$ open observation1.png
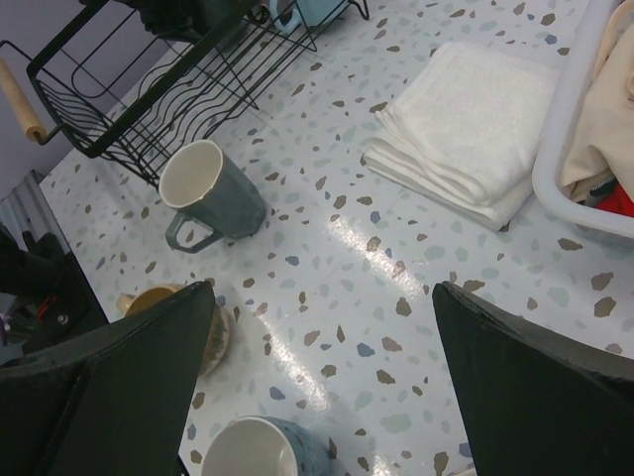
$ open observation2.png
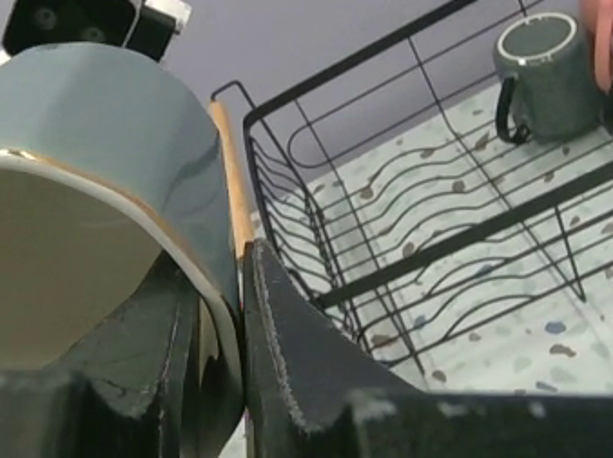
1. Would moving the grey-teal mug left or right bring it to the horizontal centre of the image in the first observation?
right
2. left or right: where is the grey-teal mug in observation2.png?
right
